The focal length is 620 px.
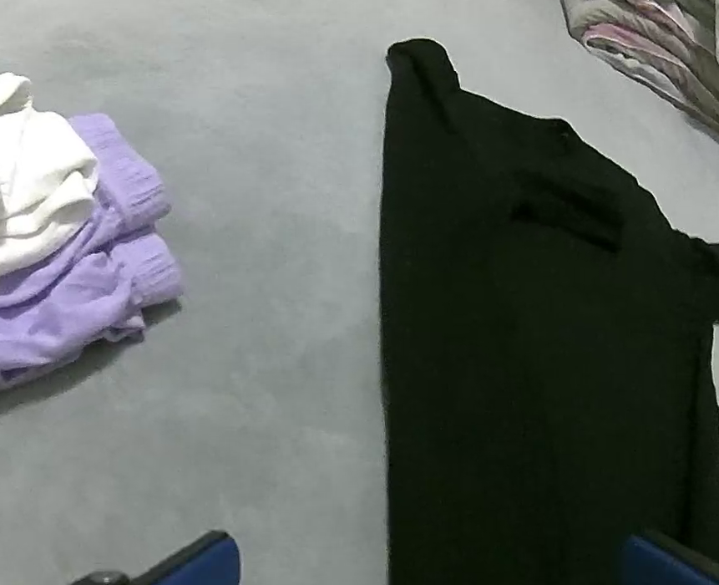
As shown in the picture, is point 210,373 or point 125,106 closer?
point 210,373

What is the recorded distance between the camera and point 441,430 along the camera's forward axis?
274 millimetres

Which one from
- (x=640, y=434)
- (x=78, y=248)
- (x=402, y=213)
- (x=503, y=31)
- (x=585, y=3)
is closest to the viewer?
(x=78, y=248)

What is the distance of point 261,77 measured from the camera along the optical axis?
438 millimetres

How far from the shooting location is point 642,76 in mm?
937

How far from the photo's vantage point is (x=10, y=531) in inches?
6.94

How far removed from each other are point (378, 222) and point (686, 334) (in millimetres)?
247

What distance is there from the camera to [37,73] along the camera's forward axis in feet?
1.153

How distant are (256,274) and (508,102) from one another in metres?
0.391

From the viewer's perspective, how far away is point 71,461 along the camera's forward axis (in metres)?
0.202

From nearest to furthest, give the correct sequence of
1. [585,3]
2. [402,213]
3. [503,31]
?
1. [402,213]
2. [503,31]
3. [585,3]

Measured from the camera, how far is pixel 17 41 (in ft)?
1.209

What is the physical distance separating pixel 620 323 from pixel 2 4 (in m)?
0.520

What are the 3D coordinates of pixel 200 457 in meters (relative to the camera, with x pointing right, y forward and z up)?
(-0.061, 0.225, -0.060)

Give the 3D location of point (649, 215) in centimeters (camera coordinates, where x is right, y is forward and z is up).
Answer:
(25.9, 52.6, 7.8)

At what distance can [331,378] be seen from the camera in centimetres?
27.7

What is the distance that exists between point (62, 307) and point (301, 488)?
0.380 ft

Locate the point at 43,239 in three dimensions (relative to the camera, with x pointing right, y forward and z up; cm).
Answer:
(-12.5, 22.7, 2.5)

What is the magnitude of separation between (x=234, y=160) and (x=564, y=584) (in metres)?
0.285

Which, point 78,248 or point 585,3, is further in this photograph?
point 585,3

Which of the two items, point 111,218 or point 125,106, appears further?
point 125,106

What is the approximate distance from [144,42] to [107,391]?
299 mm

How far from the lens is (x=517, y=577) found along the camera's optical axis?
235 mm
